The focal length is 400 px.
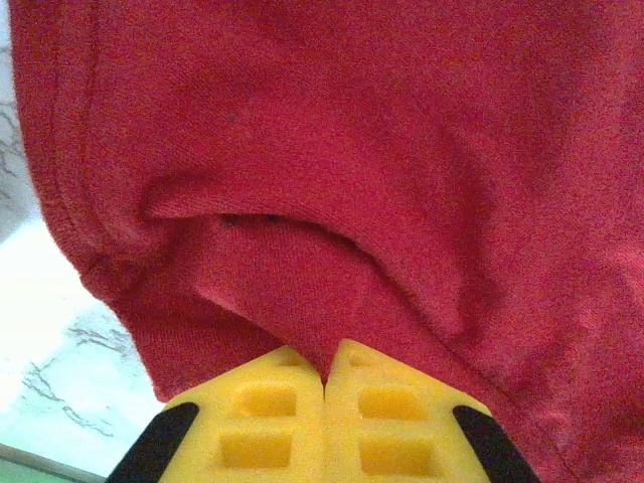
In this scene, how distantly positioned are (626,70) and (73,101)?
141mm

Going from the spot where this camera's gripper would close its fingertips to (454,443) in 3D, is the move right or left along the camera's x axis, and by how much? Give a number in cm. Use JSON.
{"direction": "right", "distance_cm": 1.8}

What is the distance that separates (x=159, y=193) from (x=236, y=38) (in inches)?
1.68

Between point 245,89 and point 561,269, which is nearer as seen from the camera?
point 245,89

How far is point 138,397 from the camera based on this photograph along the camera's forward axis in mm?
135

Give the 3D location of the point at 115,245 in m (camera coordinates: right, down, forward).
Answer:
(-0.054, 0.001, 0.103)

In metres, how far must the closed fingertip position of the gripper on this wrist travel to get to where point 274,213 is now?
0.038

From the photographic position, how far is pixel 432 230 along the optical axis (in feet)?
0.380

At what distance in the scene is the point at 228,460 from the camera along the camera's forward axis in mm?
62

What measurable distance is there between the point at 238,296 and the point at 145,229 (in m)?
0.030

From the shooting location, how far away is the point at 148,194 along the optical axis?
99mm

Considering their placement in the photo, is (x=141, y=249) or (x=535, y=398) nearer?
(x=141, y=249)

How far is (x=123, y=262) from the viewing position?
108mm

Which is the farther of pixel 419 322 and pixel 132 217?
pixel 419 322

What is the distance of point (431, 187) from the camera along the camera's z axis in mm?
113

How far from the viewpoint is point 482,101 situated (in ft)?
0.350

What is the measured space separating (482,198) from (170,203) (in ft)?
0.278

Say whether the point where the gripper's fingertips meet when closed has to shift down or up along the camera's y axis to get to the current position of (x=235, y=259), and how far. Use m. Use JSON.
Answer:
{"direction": "up", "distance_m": 0.025}

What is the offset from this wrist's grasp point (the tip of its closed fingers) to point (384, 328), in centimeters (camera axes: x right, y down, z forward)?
(1.8, -0.4, 2.1)

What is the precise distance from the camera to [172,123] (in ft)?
0.318

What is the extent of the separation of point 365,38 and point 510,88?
0.137 feet

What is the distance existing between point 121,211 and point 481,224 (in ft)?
0.322

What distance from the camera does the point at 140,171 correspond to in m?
0.097

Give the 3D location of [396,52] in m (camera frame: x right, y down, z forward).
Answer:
(0.020, -0.048, 0.101)

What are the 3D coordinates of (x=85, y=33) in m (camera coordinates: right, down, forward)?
(-0.055, -0.048, 0.091)
